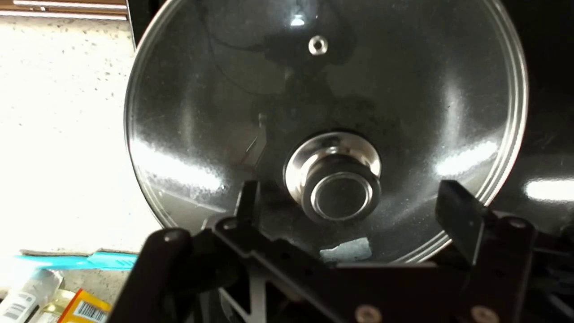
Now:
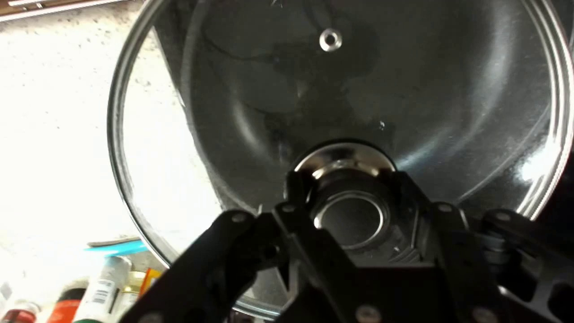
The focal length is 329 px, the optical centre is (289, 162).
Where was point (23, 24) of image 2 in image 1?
[12, 21]
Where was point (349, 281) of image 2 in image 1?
on the gripper
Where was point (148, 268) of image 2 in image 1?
[80, 288]
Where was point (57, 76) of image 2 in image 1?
[33, 74]
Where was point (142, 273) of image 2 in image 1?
[71, 294]
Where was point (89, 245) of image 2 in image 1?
[22, 252]
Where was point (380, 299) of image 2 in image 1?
on the gripper
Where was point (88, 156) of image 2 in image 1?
[44, 159]
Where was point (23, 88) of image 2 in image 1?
out of view
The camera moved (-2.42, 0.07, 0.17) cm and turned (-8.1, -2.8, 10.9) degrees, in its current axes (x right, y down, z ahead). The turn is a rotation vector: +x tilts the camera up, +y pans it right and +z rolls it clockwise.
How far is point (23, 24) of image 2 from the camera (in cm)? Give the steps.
Same point in image 1: (12, 21)
Lens distortion: small
With the camera's turn undone = (12, 21) rotated by (8.1, 2.8, -10.9) degrees = (-3, 26)
Parallax in x = -3 − 23 = -26 px
Pixels from centre = -3 − 289 = -292 px
Depth = (focal length × move right − pixels from centre × move ahead) ÷ parallax = (329 × (-2.42) − (-292) × 0.17) ÷ (-26) = (-796.18 − (-49.64)) ÷ (-26) = -746.54 ÷ (-26) = 28.7 cm
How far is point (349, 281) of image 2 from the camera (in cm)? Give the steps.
Same point in image 1: it moves with the camera, so can't triangulate
Depth ≈ 8.0 cm
